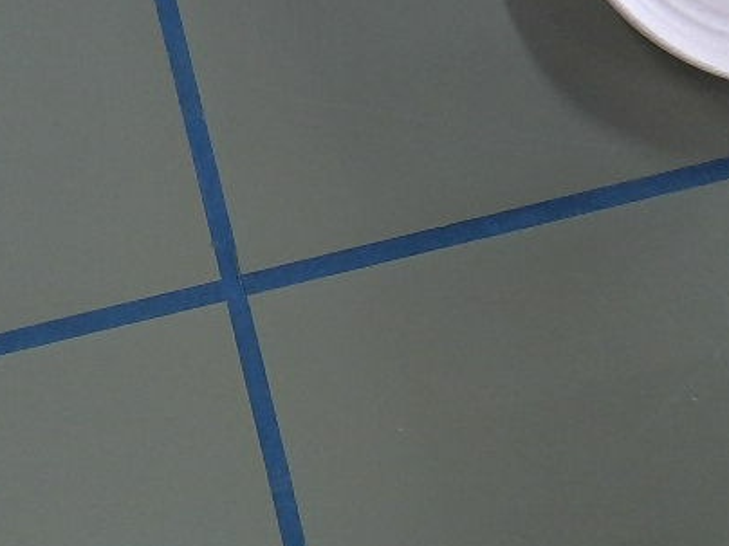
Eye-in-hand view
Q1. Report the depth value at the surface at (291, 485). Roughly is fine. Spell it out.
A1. thirty-eight centimetres

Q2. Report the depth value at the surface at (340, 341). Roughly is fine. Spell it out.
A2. thirty-eight centimetres

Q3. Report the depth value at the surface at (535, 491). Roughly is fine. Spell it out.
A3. thirty-eight centimetres

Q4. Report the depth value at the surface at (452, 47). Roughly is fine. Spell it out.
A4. thirty-nine centimetres

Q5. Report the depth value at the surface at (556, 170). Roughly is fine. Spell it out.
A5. thirty-nine centimetres

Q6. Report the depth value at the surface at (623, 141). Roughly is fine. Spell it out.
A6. thirty-nine centimetres

